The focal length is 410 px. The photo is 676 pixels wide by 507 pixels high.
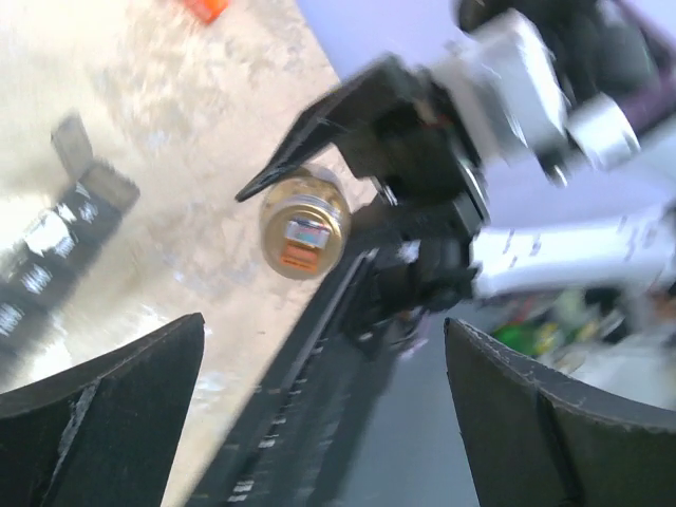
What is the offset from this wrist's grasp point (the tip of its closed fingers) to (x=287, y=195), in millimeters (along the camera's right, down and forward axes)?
(-19, -54, 51)

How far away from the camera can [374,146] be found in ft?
0.813

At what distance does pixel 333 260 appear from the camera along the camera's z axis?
0.199 m

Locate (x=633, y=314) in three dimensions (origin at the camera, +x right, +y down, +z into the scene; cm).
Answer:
(51.6, 10.3, 72.8)

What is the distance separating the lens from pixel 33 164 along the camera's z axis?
0.946 ft

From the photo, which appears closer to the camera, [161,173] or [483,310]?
[161,173]

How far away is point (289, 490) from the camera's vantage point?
0.376m

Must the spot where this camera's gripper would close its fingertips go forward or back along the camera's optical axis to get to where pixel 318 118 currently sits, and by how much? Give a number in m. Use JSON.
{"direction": "forward", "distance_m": 0.070}

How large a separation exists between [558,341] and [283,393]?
581mm

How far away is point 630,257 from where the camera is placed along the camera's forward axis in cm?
40.8

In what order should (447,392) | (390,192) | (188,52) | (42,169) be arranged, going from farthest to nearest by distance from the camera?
(447,392) → (188,52) → (42,169) → (390,192)

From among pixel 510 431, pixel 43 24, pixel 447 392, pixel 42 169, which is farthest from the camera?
pixel 447 392

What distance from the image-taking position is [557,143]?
0.520 feet

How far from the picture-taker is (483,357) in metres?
0.105

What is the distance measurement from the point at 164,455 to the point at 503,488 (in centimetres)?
8.9

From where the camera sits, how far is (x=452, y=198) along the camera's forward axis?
21.6 cm

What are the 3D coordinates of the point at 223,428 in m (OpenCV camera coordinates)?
(-0.103, 0.146, 0.348)

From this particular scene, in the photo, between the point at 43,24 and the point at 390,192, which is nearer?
the point at 390,192

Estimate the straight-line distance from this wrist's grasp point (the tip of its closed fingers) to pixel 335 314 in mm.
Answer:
354

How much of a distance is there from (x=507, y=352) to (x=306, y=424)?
0.350m

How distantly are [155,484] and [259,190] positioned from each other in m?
0.164

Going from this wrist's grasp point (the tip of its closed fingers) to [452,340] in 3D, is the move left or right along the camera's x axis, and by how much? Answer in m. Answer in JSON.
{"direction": "right", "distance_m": 0.043}

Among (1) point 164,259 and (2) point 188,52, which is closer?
(1) point 164,259

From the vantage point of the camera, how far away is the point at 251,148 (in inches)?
18.21

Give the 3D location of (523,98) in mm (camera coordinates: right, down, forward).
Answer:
(66, -58, 151)

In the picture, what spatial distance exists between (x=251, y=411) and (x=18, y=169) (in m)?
0.263

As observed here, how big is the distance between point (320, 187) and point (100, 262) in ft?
0.634
